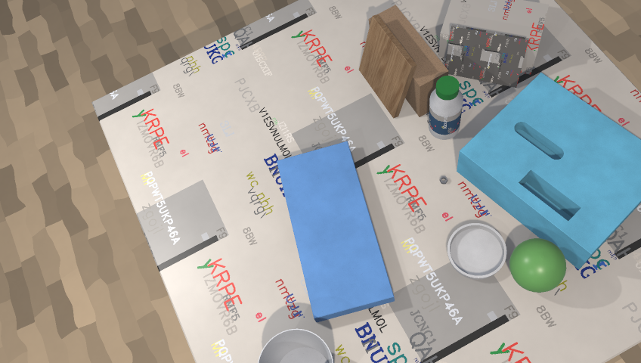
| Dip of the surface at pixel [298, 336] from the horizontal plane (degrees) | 82 |
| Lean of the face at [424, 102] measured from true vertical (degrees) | 0 |
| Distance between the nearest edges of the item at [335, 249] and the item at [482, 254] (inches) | 3.3 |
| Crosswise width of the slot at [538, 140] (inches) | 0.8 |
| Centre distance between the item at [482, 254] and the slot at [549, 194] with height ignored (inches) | 4.1 |
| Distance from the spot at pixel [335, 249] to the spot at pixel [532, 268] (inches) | 9.7 |
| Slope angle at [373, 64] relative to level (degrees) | 73 |
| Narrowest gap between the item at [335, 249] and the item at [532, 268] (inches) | 5.8 |
